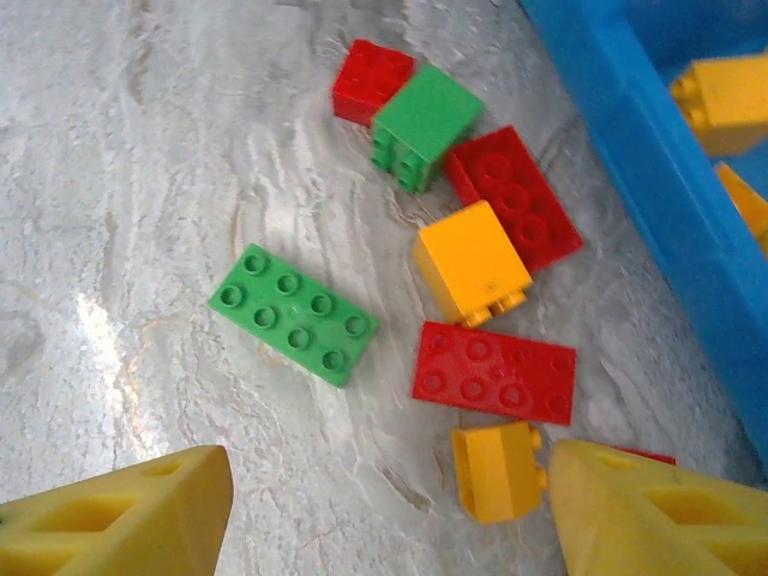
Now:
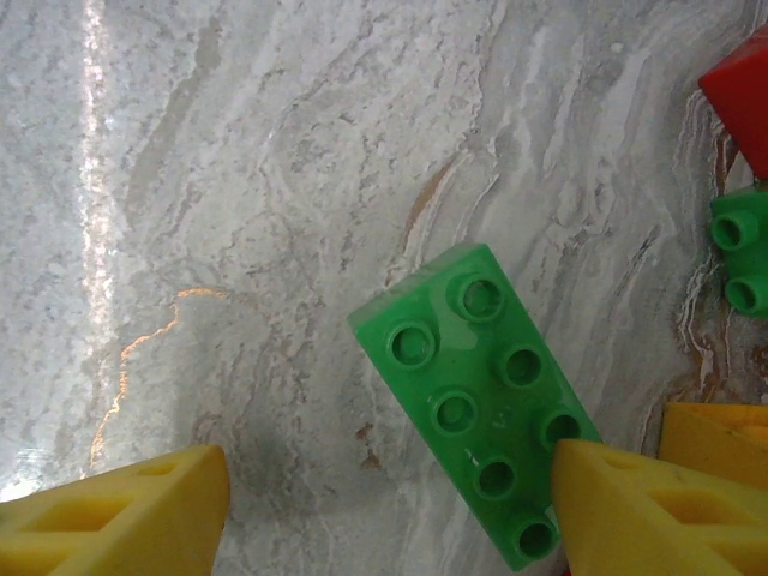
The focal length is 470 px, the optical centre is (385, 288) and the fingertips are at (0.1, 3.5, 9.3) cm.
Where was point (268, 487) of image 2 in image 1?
[227, 401]
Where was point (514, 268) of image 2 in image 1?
[292, 236]
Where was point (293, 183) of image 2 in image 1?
[171, 256]
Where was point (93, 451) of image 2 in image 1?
[134, 424]
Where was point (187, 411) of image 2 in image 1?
[170, 382]
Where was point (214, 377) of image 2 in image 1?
[175, 359]
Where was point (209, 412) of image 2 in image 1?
[180, 377]
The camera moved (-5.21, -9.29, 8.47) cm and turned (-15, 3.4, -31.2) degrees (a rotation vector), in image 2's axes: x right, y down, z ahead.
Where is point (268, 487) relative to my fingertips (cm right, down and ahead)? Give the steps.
In image 1: (227, 401)
Lens distortion: small
Without the rotation = (227, 401) rotated by (15, -3.4, 31.2) degrees = (193, 176)
Disparity in y = 176 - 487 = -311 px
Pixels from centre = 176 - 288 = -112 px
Depth = (focal length * move down - pixels from centre * move ahead) / disparity = (470 * (-9.29) - (-112) * 8.47) / (-311) = (-4366.3 - (-948.64)) / (-311) = -3417.66 / (-311) = 11.0 cm
Right of the camera = (x - centre x) * depth / focal length = (268 - 385) * 11.0 / 470 = -2.7 cm
Down from the camera = (y - centre y) * depth / focal length = (487 - 288) * 11.0 / 470 = 4.7 cm
Offset = (right, down, depth) - fingertips = (-2.7, 4.7, 11.0) - (0.1, 3.5, 9.3) = (-2.8, 1.2, 1.7) cm
Would closing now pinch that exact spot? maybe
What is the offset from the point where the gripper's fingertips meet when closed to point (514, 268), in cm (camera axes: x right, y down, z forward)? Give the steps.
In image 1: (292, 236)
Lens distortion: small
Without the rotation = (292, 236) rotated by (15, -3.4, 31.2) degrees = (335, 56)
Disparity in y = 56 - 268 = -212 px
Pixels from centre = 56 - 288 = -232 px
Depth = (focal length * move down - pixels from centre * move ahead) / disparity = (470 * (-9.29) - (-232) * 8.47) / (-212) = (-4366.3 - (-1965.04)) / (-212) = -2401.26 / (-212) = 11.3 cm
Right of the camera = (x - centre x) * depth / focal length = (514 - 385) * 11.3 / 470 = 3.1 cm
Down from the camera = (y - centre y) * depth / focal length = (268 - 288) * 11.3 / 470 = -0.5 cm
Offset = (right, down, depth) - fingertips = (3.1, -0.5, 11.3) - (0.1, 3.5, 9.3) = (3.0, -4.0, 2.0) cm
Would closing now pinch that exact spot? no
